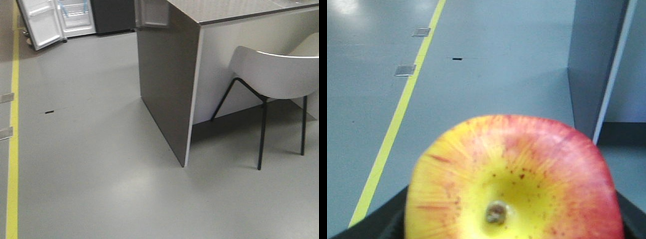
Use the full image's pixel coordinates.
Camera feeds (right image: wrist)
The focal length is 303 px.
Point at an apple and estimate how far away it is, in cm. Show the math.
Pixel: (512, 201)
Edge pixels: (407, 198), (616, 198)
Span in the image = 616 - 407 = 209 px
Real span ≈ 6.2 cm
Distance = focal length · real span / span in the image = 303 · 6.2 / 209 = 9.0 cm
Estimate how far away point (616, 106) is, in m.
1.541
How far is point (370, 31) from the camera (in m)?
2.344
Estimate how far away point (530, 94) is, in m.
1.802
